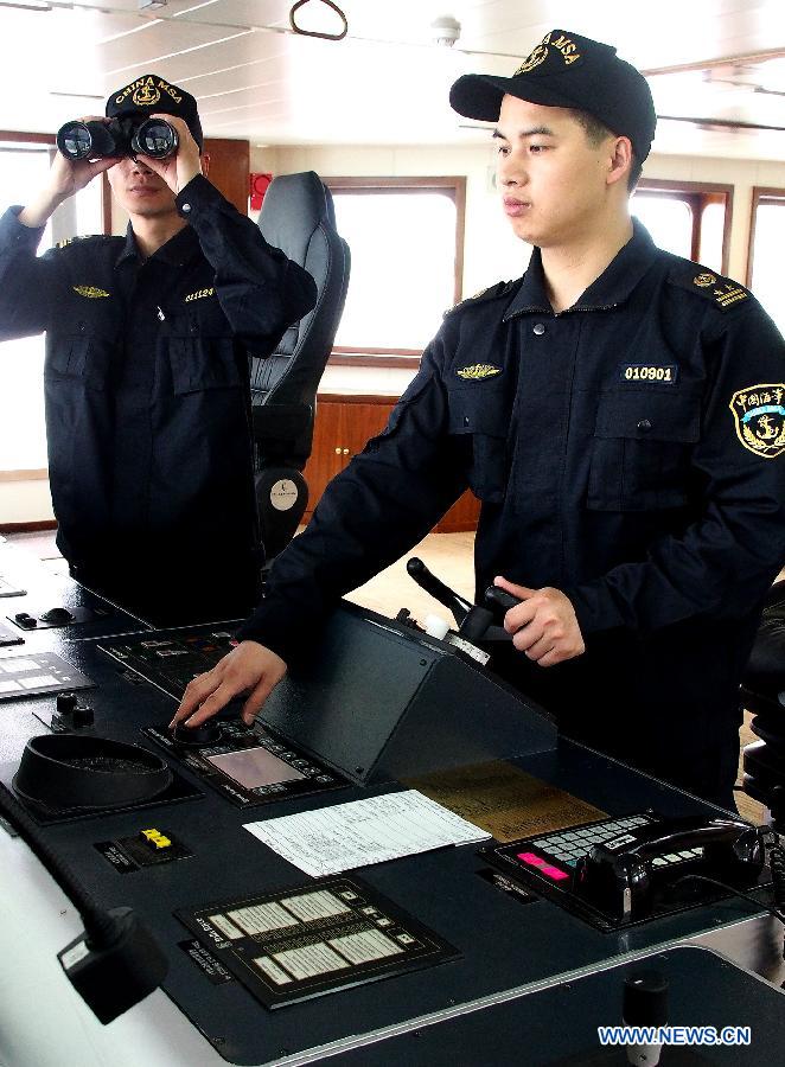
Is it the case that the black baseball cap at <568, 87> lies farther from the camera than the telephone handset? Yes or no? yes
The black control lever at <467, 611> — depth? 8 feet
Please compare the black circular cover and point <230, 579> and say which is nearer to the camera. the black circular cover
What is the depth value of the white paper document? 7 feet
What distance separates point <524, 217> from the camera? 8 feet
Camera-to-point <180, 561> range? 11 feet
